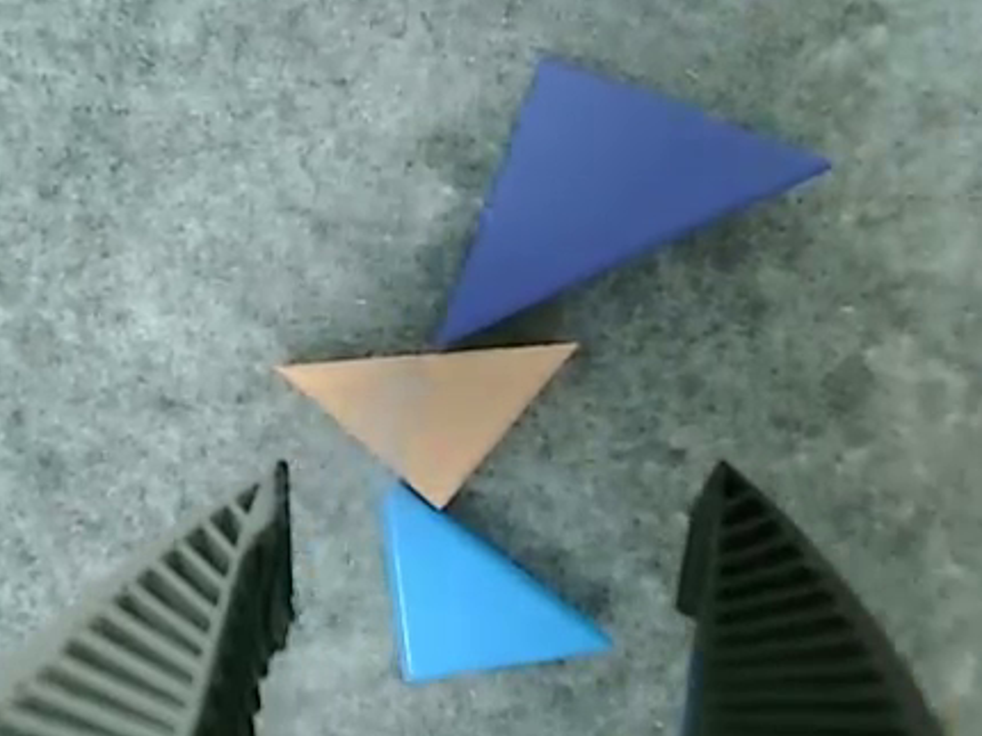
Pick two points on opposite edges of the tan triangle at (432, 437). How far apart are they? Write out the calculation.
Real size ≈ 2.4 cm
Edges: (426, 353), (437, 504)
Size in the image = √((437 − 426)² + (504 − 353)²) = 151 px
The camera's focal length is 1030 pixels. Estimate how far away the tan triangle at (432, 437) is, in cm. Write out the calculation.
Depth = focal length × real size ÷ size in the image = 1030 × 2.4 ÷ 151 = 16.4 cm
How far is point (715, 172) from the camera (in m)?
0.155
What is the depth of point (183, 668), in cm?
9.4
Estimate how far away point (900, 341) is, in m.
0.167
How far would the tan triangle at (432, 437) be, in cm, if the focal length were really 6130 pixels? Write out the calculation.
Depth = focal length × real size ÷ size in the image = 6130 × 2.4 ÷ 151 = 97.4 cm
